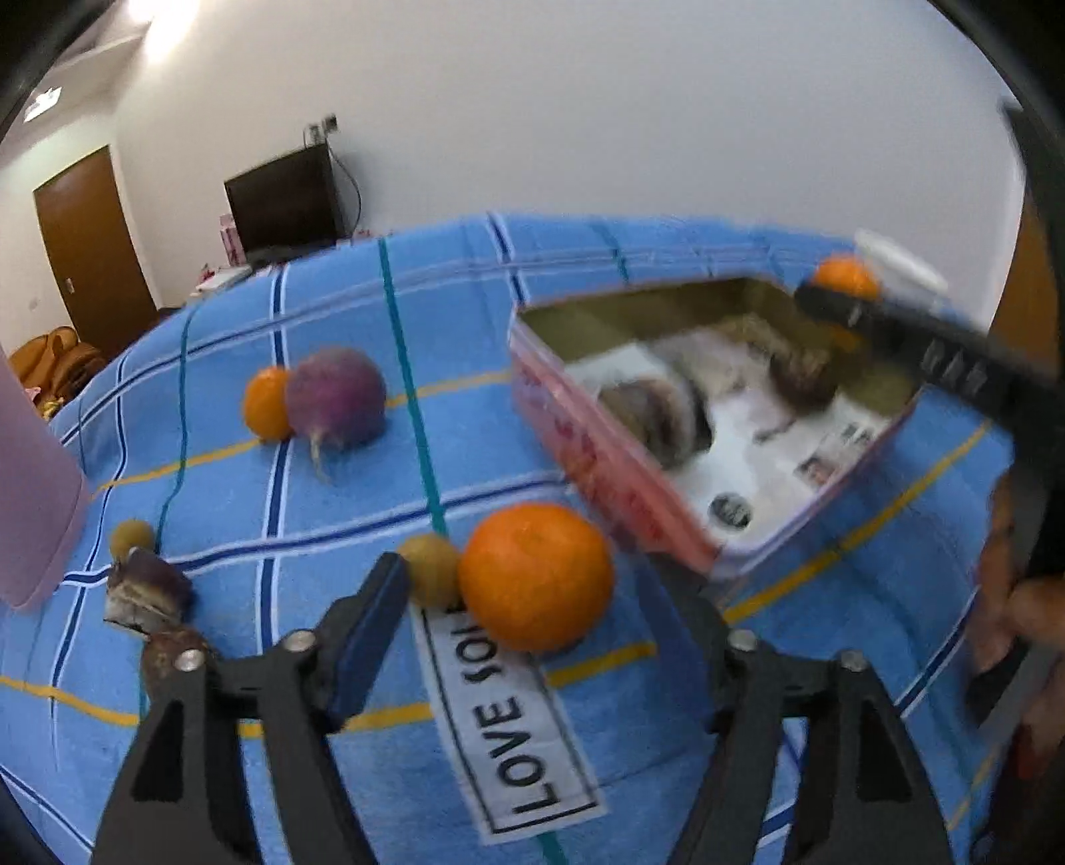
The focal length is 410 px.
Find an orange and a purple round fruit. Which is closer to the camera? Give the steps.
Orange: at (536, 576), depth ≈ 10.2 cm
Purple round fruit: at (337, 396), depth ≈ 16.6 cm
Depths: 10.2 < 16.6
Closer to the camera: orange
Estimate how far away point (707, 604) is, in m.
0.081
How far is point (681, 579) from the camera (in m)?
0.091
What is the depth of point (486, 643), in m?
0.122
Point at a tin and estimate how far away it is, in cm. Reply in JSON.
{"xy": [600, 453], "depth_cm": 13.8}
